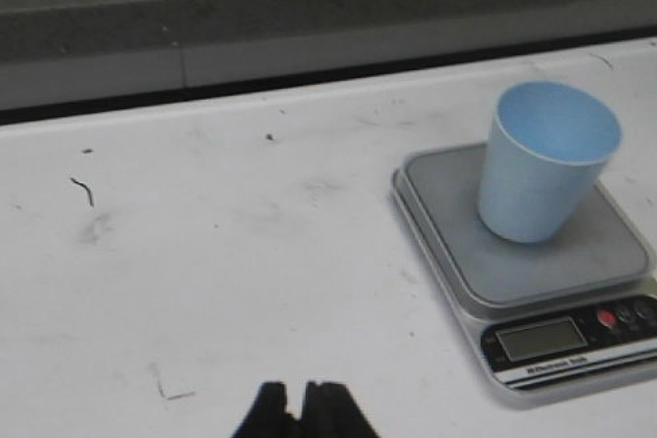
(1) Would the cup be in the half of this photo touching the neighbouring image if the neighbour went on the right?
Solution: yes
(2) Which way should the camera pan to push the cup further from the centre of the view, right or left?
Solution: left
